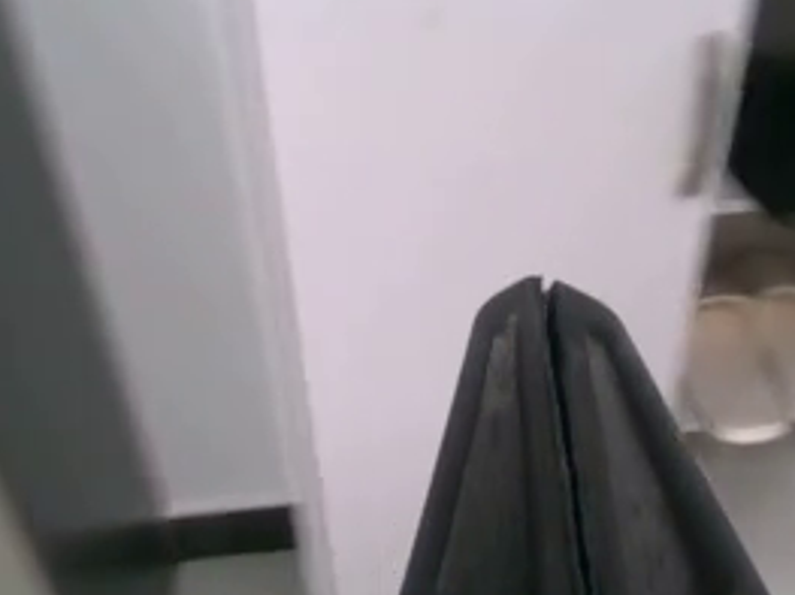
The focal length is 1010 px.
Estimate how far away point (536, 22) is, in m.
0.458
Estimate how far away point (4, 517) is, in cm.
62.0
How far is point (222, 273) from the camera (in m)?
0.852
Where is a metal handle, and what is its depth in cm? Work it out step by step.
Location: (714, 46)
Edge pixels: (699, 196), (719, 34)
Span in the image = √((719 − 699)² + (196 − 34)²) = 163 px
Actual span ≈ 8.5 cm
Distance from the camera = focal length × actual span / span in the image = 1010 × 8.5 / 163 = 52.7 cm
